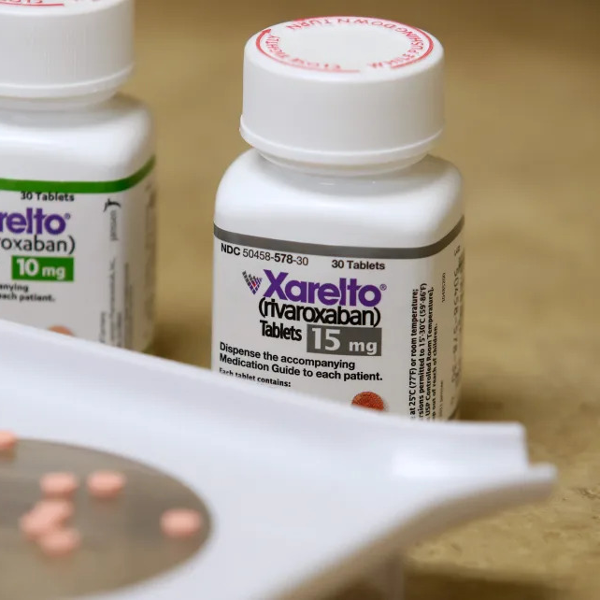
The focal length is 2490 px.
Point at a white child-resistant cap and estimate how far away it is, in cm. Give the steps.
Location: (342, 92)
Endpoints: (245, 92), (441, 92)
Size in pixels = 441 - 245 = 196 px
Real size: about 3.5 cm
Distance = focal length * real size / size in pixels = 2490 * 3.5 / 196 = 44.5 cm
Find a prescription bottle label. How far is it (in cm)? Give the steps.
Location: (342, 321)
Endpoints: (215, 297), (462, 340)
Size in pixels = sqrt((462 - 215)^2 + (340 - 297)^2) = 251 px
Real size: about 4.5 cm
Distance = focal length * real size / size in pixels = 2490 * 4.5 / 251 = 44.6 cm
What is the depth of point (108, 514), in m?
0.390
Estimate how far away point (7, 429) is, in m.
0.411
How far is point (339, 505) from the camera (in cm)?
38.5
